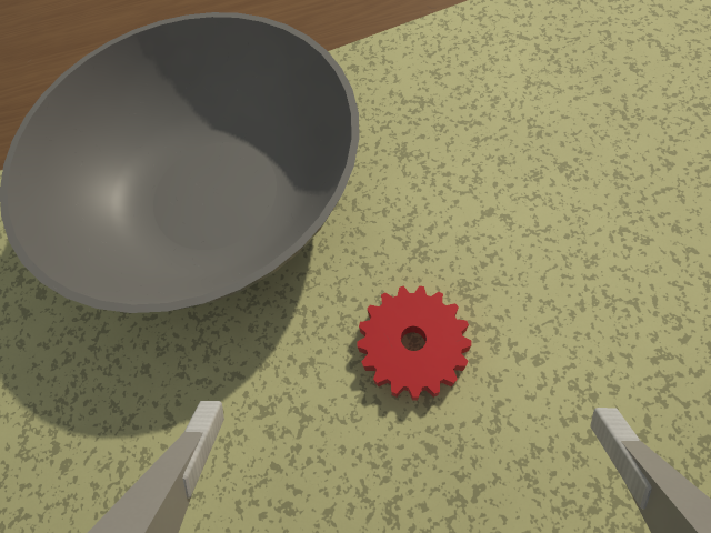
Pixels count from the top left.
closer: pixel (463,71) or the gear at (420,322)	The gear at (420,322)
true distance the bowl at (180,162) to the gear at (420,322)	14.3 centimetres
pixel (244,153) to pixel (332,297) straight line	8.7 centimetres
pixel (244,153) distance from viewpoint	22.9 centimetres
